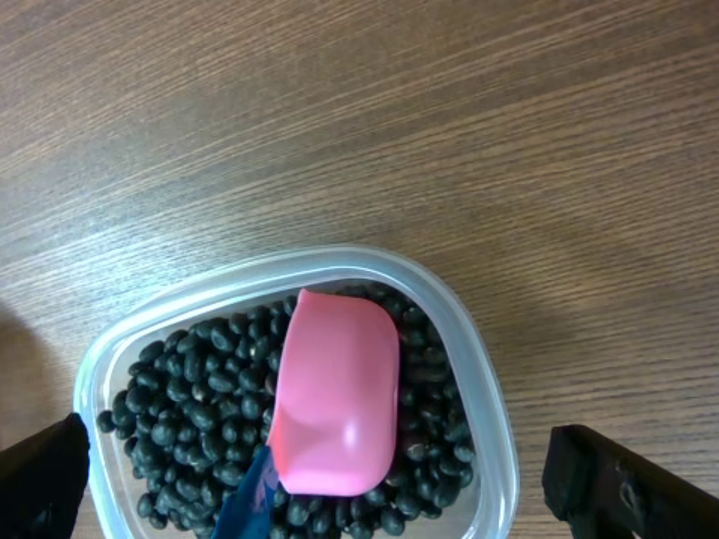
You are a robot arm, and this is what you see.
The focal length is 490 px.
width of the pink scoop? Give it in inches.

1.6

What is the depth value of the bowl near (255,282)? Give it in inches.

6.8

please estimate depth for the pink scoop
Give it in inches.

6.2

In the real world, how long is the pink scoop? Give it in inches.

2.6

